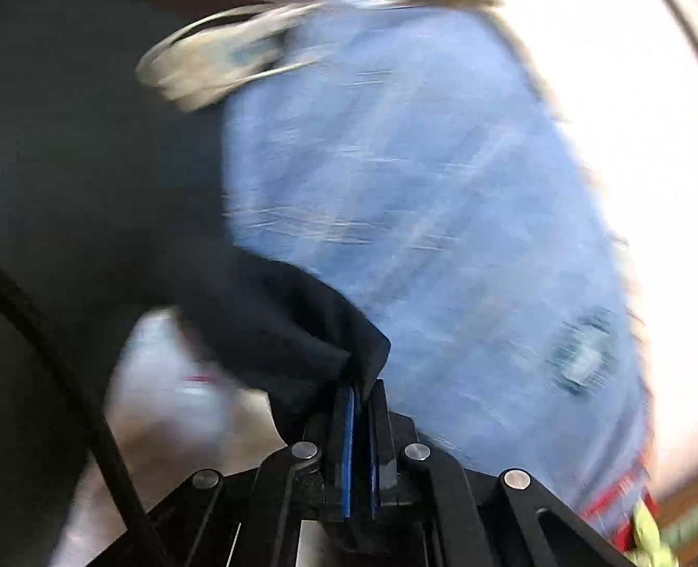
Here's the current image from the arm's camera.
(1) Let me know the depth of the surface at <265, 212>.
Solution: 28.8 cm
(2) From where the camera is, is the surface at <492, 295> the more distant one compared to the surface at <332, 73>?
Solution: Yes
(3) what depth is the surface at <603, 243> at
Solution: 37.8 cm
(4) How far is the surface at <537, 174> from where the picture was taken?
Solution: 33.0 cm
